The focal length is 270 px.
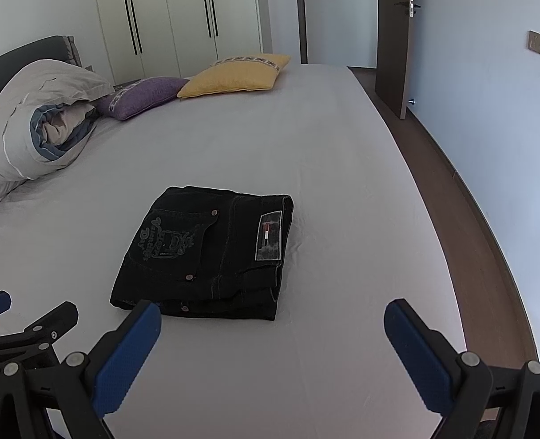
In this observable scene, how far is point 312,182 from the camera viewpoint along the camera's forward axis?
528 millimetres

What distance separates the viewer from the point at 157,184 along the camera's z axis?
1.912ft

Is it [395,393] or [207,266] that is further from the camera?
[207,266]

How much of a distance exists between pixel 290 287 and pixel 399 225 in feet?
0.720

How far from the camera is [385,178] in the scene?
0.522 metres

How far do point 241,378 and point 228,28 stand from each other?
2.730 m

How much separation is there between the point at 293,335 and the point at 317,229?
0.614ft

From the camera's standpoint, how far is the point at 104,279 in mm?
400

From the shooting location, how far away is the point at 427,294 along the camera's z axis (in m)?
0.325

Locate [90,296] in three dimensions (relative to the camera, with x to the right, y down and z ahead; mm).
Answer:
(-303, 130, 373)

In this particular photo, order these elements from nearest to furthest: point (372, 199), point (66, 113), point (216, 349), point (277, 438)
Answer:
point (277, 438) < point (216, 349) < point (372, 199) < point (66, 113)

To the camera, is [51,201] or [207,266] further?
[51,201]

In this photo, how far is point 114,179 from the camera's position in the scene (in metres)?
0.631

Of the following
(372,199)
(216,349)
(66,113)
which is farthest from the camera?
(66,113)

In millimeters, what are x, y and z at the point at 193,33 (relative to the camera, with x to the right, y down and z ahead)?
(-739, -1792, 2100)

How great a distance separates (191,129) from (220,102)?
0.767 ft

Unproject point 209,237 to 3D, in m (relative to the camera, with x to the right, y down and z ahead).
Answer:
(-0.091, 0.026, 0.403)

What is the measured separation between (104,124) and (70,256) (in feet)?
2.730

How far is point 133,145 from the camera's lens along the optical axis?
2.512 feet

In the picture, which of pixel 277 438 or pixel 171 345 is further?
pixel 171 345

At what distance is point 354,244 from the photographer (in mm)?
406

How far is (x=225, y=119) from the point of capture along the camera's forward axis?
80.6 centimetres

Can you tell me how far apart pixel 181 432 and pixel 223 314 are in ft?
0.519
